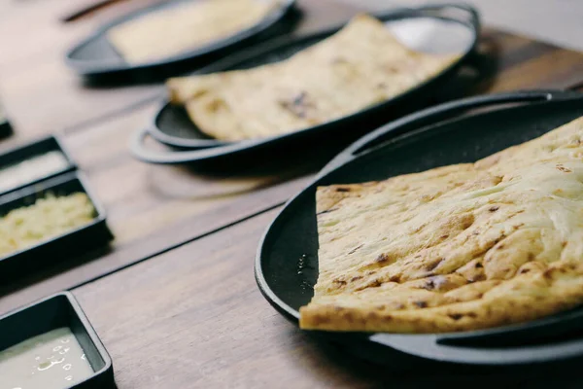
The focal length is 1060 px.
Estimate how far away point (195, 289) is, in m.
0.676
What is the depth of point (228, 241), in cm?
71.1
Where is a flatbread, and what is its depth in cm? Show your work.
Pixel: (307, 85)
Opposite edges: (188, 114), (457, 55)
Size in pixels = √((457 − 188)² + (114 − 55)²) = 275 px
Actual size ≈ 22.0 cm
Depth = focal length × actual size / size in pixels = 1060 × 22.0 / 275 = 84.8 cm
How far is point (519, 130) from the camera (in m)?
0.708
